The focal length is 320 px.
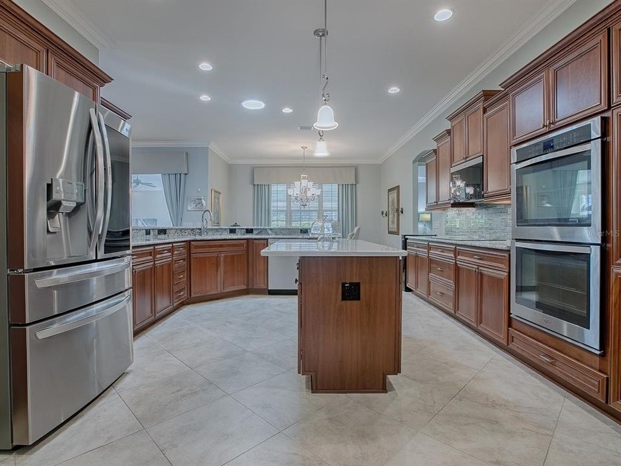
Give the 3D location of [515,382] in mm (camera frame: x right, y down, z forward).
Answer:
(1372, 1001, 2139)

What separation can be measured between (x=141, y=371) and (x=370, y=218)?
7075mm

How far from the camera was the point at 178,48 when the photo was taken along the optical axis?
319cm

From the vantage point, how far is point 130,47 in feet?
10.4

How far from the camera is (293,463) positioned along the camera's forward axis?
1.38 meters

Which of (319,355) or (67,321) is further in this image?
(319,355)

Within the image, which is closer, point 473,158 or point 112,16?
point 112,16

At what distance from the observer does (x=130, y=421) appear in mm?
1704

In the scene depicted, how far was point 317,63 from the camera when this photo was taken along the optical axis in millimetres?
3451

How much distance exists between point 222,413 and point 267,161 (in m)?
7.46

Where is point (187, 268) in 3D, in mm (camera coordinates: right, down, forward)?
(-1641, 481, 4285)

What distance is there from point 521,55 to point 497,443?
3.22 m

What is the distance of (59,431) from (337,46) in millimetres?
3545

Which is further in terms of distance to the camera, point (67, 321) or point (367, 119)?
point (367, 119)

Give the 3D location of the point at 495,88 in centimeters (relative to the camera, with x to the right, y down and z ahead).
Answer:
(197, -153, 341)

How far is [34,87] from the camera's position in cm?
151

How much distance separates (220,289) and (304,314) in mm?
2940

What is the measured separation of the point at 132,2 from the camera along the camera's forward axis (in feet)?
8.29

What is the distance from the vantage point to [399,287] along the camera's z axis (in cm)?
202

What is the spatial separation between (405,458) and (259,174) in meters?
7.78

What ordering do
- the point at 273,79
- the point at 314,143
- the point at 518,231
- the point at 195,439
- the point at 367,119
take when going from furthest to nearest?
the point at 314,143 > the point at 367,119 > the point at 273,79 > the point at 518,231 > the point at 195,439

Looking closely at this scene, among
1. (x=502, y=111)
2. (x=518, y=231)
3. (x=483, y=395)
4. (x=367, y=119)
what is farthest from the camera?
(x=367, y=119)

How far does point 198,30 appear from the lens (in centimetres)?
289
